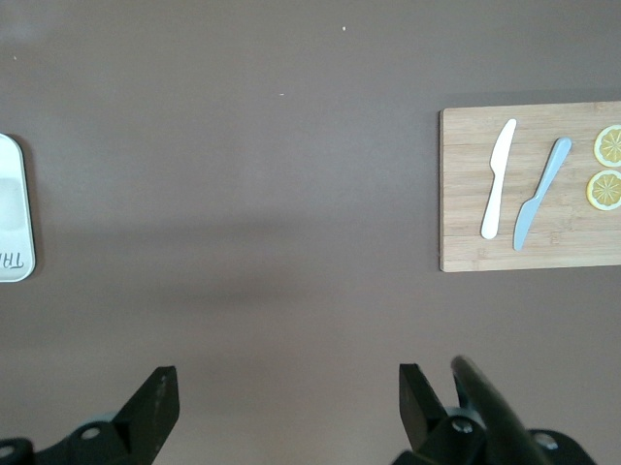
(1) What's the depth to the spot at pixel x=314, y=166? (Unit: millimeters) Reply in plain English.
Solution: Along the camera's viewing axis, the spot at pixel x=314, y=166 is 553 mm out.
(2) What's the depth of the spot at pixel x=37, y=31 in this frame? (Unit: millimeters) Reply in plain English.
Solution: From the look of it, the spot at pixel x=37, y=31 is 528 mm from the camera.
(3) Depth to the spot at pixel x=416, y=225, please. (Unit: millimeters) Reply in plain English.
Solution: The spot at pixel x=416, y=225 lies at roughly 565 mm from the camera.
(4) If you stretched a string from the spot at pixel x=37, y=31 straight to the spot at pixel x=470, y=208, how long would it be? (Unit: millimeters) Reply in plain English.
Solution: In the real scene, the spot at pixel x=37, y=31 and the spot at pixel x=470, y=208 are separated by 670 mm, point to point.
